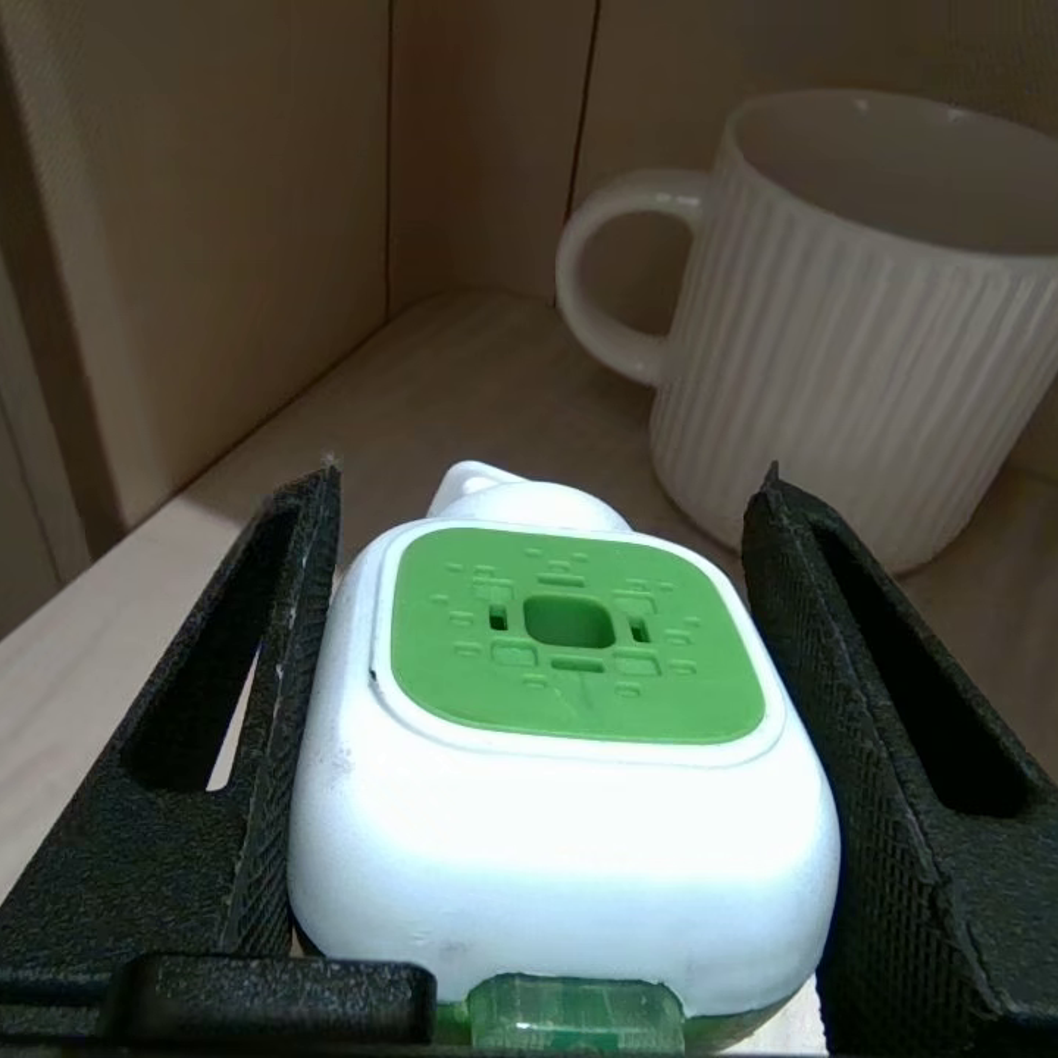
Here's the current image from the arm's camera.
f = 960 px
how wide would u say the ribbed cream mug at column 908, row 247 is
Answer:
Probably around 11.6 centimeters.
Where along the depth axis is the ribbed cream mug at column 908, row 247, counting from the camera?
Answer:
19.4 centimeters or so.
